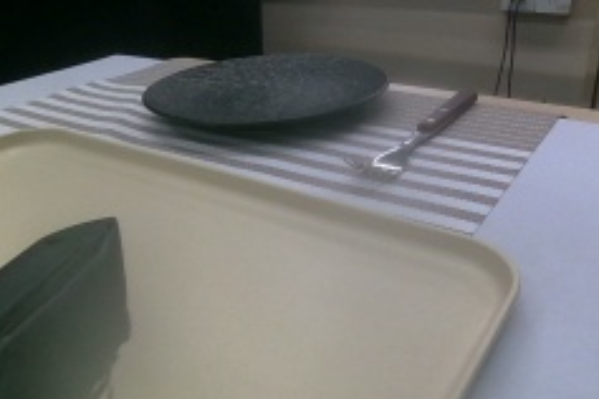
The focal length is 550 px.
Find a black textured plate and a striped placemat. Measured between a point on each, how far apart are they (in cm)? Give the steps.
Black textured plate: at (271, 89), depth ≈ 50.4 cm
Striped placemat: at (466, 167), depth ≈ 35.7 cm
Gap across the image ≈ 16.4 cm
Depth gap = 50.4 - 35.7 = 14.7 cm
Total distance = sqrt(gap across the image^2 + depth gap^2) = sqrt(16.4^2 + 14.7^2) = 22.0 cm
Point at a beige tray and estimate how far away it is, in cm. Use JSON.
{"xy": [319, 309], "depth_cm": 22.6}
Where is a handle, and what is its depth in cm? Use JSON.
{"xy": [446, 112], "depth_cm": 42.8}
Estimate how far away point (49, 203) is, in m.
0.322
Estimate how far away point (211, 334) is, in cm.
21.5
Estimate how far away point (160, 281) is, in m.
0.249
